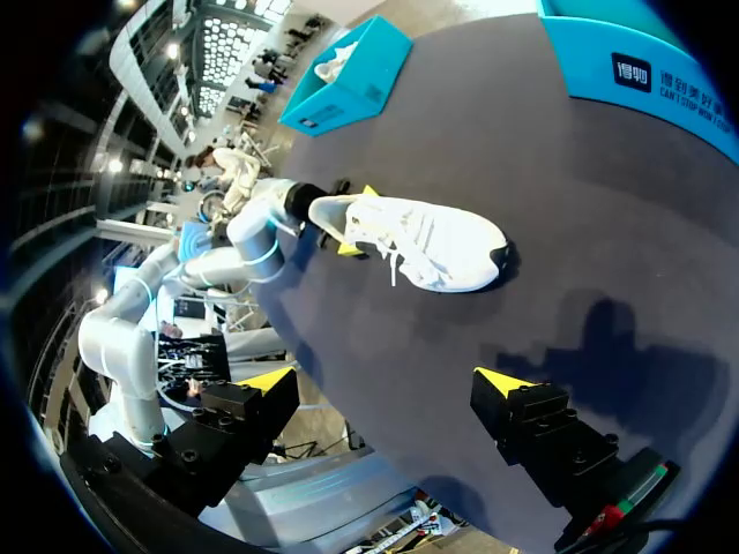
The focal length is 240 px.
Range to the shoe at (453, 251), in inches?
9.8 inches
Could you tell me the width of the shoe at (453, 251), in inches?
3.6 inches
